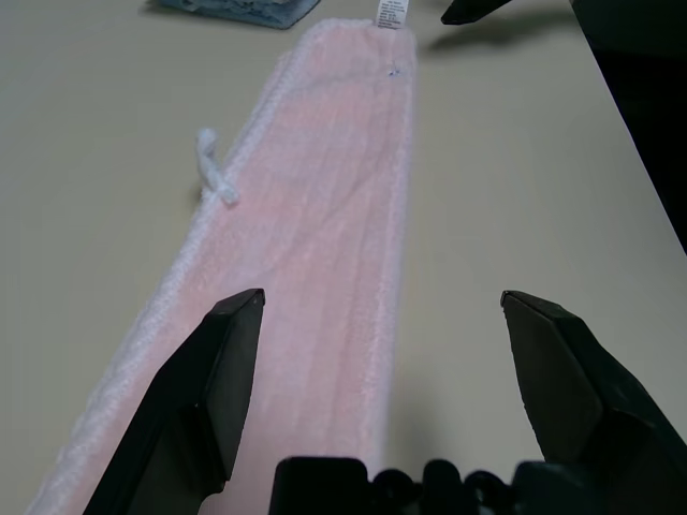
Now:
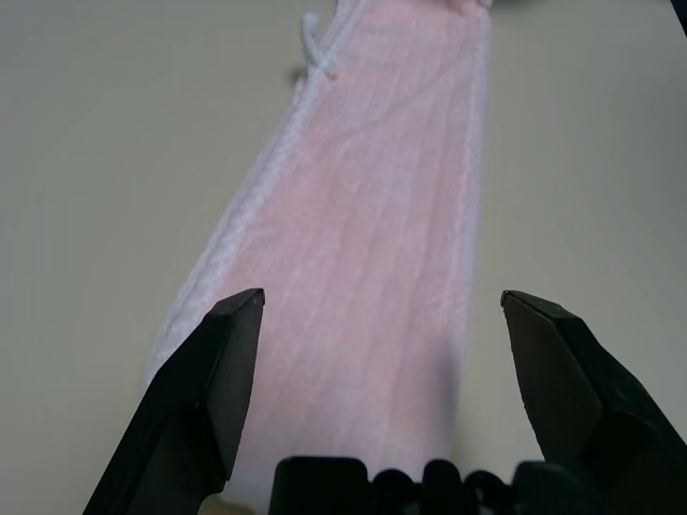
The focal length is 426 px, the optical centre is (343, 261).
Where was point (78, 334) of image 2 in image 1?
[21, 413]
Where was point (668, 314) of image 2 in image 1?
hidden
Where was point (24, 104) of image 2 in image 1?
out of view
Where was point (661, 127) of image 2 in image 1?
[588, 167]
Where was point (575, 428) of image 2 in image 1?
on the gripper
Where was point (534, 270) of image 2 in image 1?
[476, 315]
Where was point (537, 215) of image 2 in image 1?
[478, 259]
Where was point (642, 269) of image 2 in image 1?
[576, 307]
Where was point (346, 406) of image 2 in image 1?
hidden
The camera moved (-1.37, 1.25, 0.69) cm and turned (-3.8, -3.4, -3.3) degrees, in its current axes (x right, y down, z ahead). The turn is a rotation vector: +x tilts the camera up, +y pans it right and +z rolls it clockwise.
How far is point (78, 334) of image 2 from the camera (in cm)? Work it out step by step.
Match in image 1: (21, 413)
Lens distortion: small
Corrected for the turn = (21, 413) rotated by (3.8, 3.4, 3.3) degrees = (58, 360)
Parallax in y = 360 - 334 = 26 px
Pixels from centre = 360 - 261 = 99 px
Depth = (focal length * move down - pixels from centre * move ahead) / parallax = (426 * 1.25 - 99 * 0.69) / 26 = (532.5 - 68.31) / 26 = 464.19 / 26 = 17.9 cm
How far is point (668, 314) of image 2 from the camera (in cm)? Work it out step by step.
Match in image 1: hidden, so can't triangulate
Depth ~ 19.2 cm
